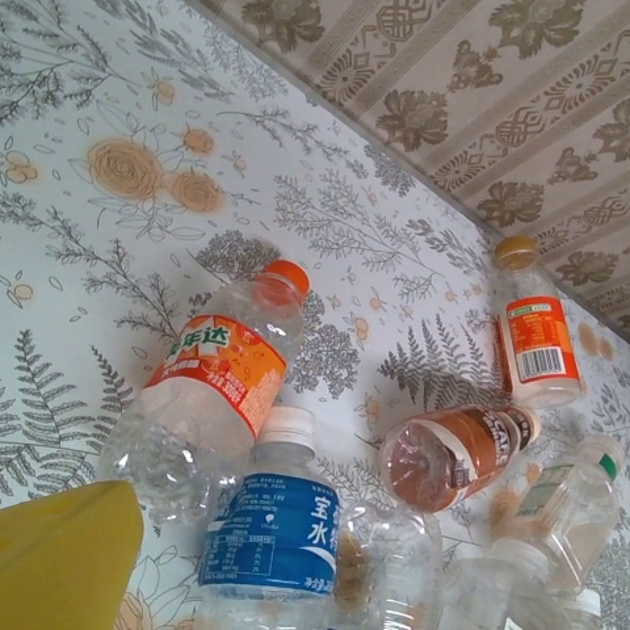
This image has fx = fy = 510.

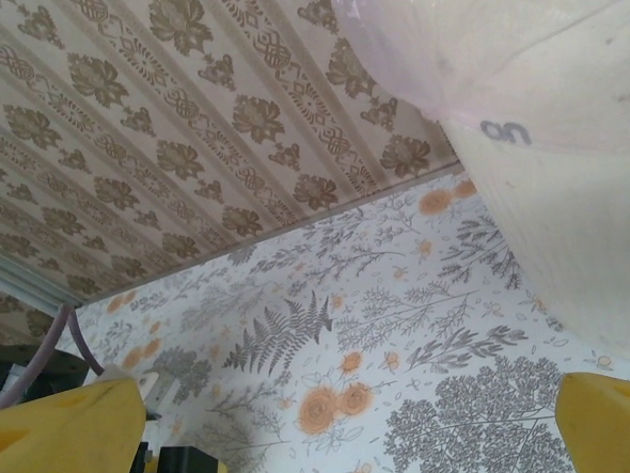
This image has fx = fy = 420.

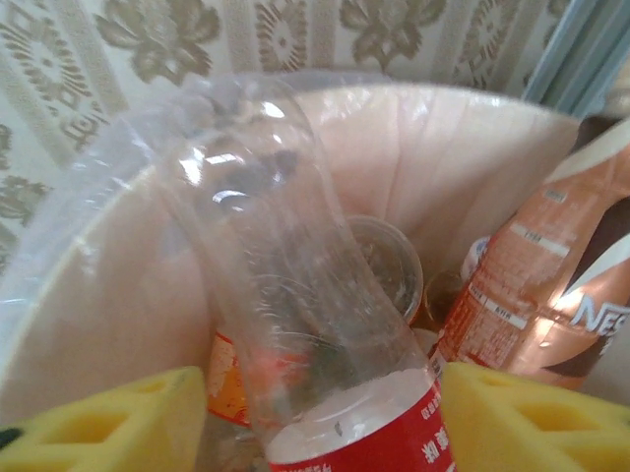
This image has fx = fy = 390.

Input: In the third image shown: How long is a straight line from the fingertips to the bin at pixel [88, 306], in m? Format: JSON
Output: {"value_m": 0.092}
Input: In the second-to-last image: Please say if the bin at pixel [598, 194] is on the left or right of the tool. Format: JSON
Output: {"value": "right"}
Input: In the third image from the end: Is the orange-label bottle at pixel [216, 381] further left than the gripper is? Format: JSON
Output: {"value": true}
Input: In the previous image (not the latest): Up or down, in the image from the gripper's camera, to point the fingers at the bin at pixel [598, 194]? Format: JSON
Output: {"value": "up"}
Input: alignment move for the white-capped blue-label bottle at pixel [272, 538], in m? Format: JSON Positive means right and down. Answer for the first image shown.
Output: {"right_m": -0.050, "down_m": 0.110}
